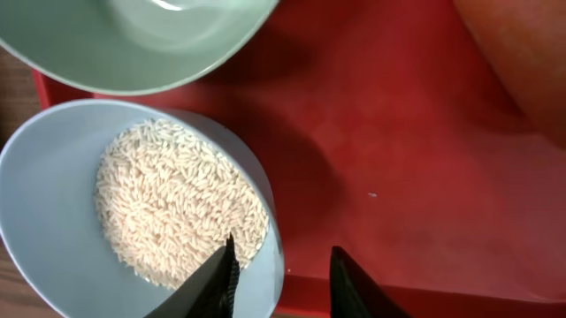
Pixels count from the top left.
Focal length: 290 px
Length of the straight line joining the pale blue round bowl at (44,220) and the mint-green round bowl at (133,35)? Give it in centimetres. 9.4cm.
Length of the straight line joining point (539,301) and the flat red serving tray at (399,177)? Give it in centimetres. 10.4cm.
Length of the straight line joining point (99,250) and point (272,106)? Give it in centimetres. 12.2cm.
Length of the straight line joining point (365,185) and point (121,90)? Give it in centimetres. 11.1cm.
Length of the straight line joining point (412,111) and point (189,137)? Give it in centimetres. 10.4cm.
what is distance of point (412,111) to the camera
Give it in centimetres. 12.6cm.
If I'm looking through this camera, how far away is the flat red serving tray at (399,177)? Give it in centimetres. 13.7cm.
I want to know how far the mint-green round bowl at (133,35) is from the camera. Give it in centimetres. 12.6cm.
